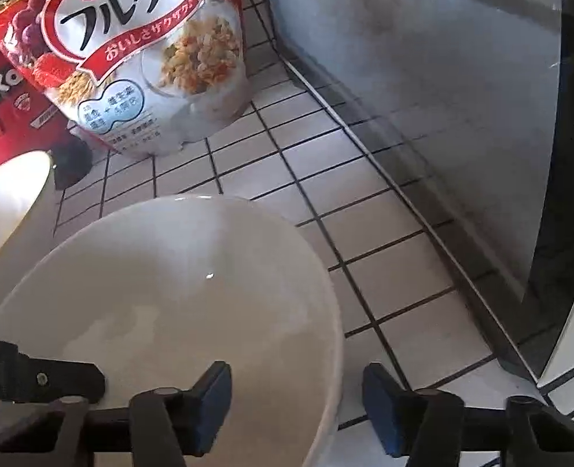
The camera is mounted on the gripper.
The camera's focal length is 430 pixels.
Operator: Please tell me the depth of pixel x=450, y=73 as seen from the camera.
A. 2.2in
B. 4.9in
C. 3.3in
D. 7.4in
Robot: B. 4.9in
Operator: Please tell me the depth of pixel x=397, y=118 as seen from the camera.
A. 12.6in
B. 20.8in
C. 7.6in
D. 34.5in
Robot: C. 7.6in
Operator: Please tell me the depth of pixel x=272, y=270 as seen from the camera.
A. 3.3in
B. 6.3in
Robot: B. 6.3in
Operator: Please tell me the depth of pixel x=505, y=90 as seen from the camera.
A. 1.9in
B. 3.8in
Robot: B. 3.8in
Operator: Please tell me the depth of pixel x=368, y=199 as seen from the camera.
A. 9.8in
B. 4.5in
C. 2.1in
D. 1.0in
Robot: A. 9.8in
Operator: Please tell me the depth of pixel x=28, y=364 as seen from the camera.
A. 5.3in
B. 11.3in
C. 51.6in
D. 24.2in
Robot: A. 5.3in
